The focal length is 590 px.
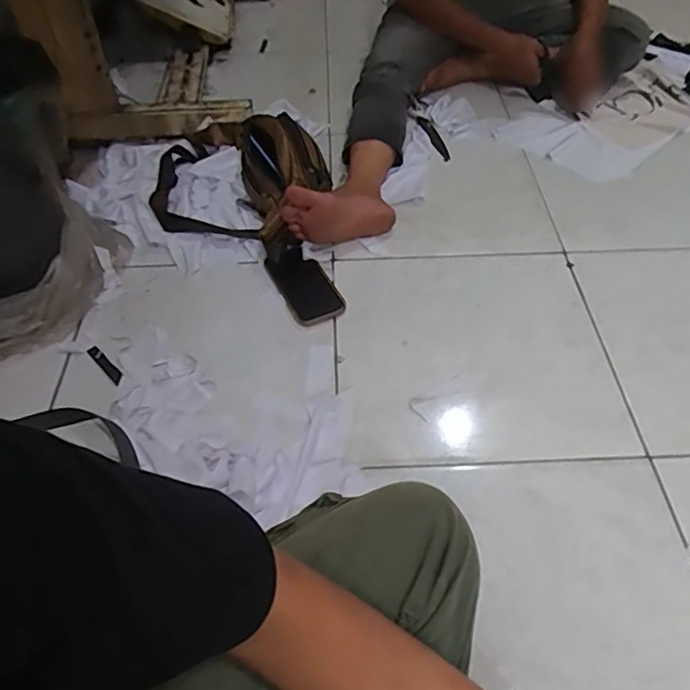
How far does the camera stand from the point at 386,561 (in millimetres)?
485

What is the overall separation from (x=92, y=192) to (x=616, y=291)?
0.951 meters

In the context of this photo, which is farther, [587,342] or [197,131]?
[197,131]

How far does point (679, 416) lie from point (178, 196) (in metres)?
0.880

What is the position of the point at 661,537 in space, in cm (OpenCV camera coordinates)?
(36.9, 22.5, 68.9)

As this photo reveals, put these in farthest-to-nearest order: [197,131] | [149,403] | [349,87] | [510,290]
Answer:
[349,87] → [197,131] → [510,290] → [149,403]

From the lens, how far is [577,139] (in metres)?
1.204

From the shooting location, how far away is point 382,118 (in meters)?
1.200

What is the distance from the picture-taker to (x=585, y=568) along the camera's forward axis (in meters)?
0.671

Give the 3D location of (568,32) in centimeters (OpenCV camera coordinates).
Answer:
(50.9, -71.1, 134.4)

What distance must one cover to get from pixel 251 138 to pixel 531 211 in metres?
0.525

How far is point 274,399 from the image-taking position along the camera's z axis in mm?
828

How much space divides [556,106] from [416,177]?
1.360 ft

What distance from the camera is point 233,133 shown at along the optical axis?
3.784 ft

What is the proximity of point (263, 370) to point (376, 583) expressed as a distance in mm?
432

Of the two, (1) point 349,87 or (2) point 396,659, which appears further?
(1) point 349,87

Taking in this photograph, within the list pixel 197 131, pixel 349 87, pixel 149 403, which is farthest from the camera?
pixel 349 87

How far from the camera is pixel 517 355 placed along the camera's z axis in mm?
856

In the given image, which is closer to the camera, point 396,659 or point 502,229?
point 396,659

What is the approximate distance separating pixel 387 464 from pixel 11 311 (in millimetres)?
598

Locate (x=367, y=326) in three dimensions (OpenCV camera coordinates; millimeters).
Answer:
(34, -29, 915)

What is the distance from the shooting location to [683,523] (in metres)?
0.699

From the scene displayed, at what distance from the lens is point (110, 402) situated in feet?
2.718
